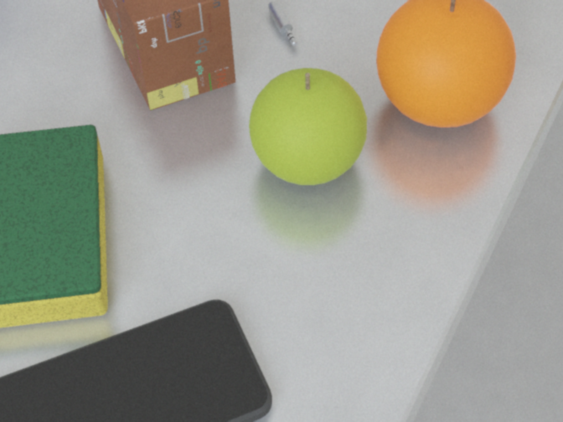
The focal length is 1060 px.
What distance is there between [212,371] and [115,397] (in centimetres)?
4.7

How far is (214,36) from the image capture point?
23.40 inches

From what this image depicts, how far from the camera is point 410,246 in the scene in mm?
555

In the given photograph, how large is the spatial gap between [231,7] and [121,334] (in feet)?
0.81

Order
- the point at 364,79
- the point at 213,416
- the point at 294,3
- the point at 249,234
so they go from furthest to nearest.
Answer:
the point at 294,3 → the point at 364,79 → the point at 249,234 → the point at 213,416

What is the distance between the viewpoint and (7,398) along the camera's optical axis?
1.638 feet

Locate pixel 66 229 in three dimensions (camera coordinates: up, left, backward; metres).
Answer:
(-0.009, 0.108, -0.535)

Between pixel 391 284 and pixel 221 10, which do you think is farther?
pixel 221 10

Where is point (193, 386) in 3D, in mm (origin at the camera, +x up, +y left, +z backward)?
(-83, 41, -500)

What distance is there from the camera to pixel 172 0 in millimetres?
574

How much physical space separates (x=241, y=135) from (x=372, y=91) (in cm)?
8.3

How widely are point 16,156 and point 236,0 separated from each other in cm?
18.8

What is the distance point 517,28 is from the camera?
2.140ft

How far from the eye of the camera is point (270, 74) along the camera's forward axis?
63.4 centimetres

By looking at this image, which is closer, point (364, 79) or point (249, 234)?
point (249, 234)

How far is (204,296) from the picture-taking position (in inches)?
21.25

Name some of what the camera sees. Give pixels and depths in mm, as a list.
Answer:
- phone [136, 378]: 503 mm
- sponge [32, 229]: 535 mm

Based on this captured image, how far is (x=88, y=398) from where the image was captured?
498mm
